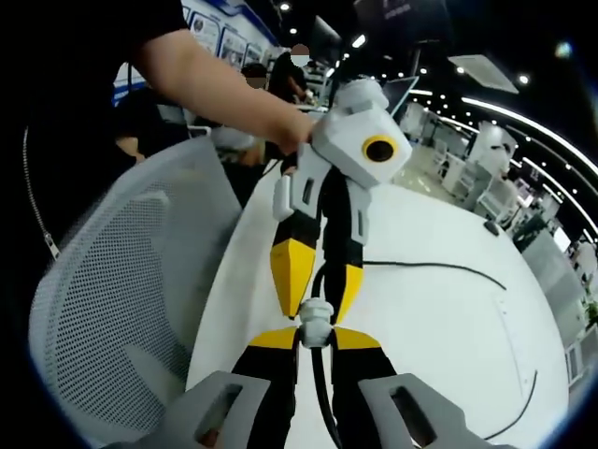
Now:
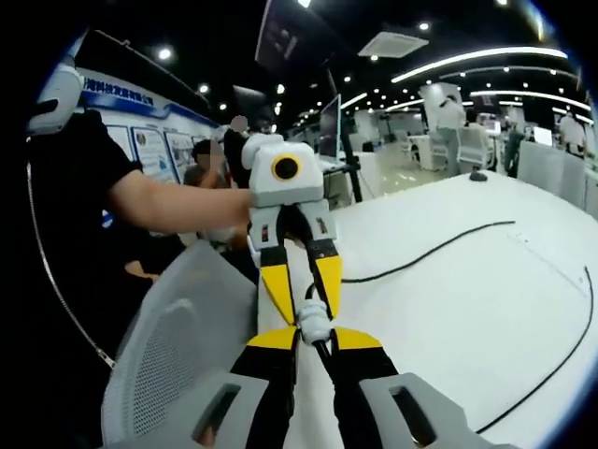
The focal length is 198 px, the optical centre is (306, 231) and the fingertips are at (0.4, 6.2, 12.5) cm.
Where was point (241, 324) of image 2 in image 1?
[210, 241]
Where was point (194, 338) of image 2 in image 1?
[155, 239]
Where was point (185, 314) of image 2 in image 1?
[157, 209]
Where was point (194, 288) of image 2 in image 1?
[178, 185]
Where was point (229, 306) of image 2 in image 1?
[206, 218]
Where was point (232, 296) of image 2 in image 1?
[213, 209]
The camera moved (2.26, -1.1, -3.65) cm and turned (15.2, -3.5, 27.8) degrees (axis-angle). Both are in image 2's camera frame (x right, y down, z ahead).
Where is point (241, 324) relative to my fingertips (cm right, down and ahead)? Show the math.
Same point in image 1: (210, 241)
Lens distortion: too large to triangulate
Estimated depth ≈ 29.1 cm
Right of the camera ≈ -10.8 cm
Down from the camera ≈ 15.4 cm
Offset = (right, down, depth) − fingertips = (-10.8, 15.4, 29.1) − (0.4, 6.2, 12.5) = (-11.2, 9.2, 16.6) cm
Between the fingers? no
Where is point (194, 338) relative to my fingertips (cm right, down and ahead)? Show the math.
Same point in image 1: (155, 239)
Lens distortion: too large to triangulate
Estimated depth ≈ 20.9 cm
Right of the camera ≈ -15.2 cm
Down from the camera ≈ 14.5 cm
Offset = (right, down, depth) − fingertips = (-15.2, 14.5, 20.9) − (0.4, 6.2, 12.5) = (-15.6, 8.3, 8.4) cm
Between the fingers? no
